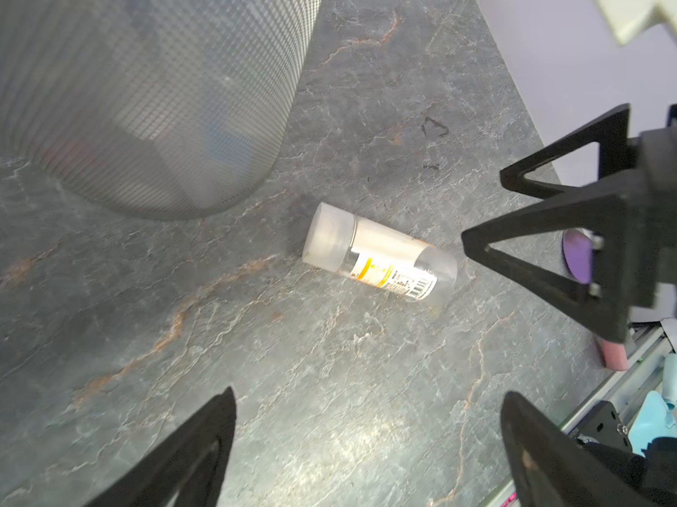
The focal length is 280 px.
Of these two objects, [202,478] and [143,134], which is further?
[143,134]

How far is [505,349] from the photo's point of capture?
0.35m

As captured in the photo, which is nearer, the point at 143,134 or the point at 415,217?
the point at 143,134

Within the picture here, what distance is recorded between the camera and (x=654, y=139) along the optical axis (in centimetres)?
11.3

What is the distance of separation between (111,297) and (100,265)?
2.7 centimetres

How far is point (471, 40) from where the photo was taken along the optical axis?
0.49m

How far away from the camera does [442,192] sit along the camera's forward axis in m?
0.38

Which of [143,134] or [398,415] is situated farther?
[398,415]

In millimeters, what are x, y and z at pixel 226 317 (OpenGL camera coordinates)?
(-100, -54, -268)

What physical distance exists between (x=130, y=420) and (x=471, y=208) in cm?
42.2

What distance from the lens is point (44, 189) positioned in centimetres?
25.3

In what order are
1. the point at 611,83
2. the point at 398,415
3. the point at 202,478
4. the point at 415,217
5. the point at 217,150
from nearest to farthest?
the point at 202,478 → the point at 217,150 → the point at 398,415 → the point at 415,217 → the point at 611,83

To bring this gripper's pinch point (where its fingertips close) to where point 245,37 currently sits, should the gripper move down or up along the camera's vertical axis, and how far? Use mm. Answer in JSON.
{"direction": "up", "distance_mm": 137}

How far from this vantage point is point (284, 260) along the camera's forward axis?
0.970 ft

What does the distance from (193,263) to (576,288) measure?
28.3cm

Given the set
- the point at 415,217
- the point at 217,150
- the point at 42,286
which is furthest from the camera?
the point at 415,217

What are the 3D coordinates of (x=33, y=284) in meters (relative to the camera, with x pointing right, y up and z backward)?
(-0.229, -0.022, -0.236)

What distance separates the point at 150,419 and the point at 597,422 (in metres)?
0.51

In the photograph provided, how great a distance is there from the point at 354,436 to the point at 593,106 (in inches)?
24.90

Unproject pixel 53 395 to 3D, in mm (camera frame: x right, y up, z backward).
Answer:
(-203, -95, -224)

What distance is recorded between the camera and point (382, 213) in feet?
1.13

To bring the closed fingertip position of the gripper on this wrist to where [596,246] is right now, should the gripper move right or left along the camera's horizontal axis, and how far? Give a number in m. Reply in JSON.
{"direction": "right", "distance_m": 0.099}

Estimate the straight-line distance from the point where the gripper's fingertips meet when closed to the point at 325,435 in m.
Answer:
0.20

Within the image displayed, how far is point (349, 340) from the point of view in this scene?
295 mm

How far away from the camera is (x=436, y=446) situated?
0.29m

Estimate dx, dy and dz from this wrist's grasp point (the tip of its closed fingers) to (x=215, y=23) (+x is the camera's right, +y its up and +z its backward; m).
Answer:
(-0.054, 0.132, -0.018)

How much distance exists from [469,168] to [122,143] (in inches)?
15.77
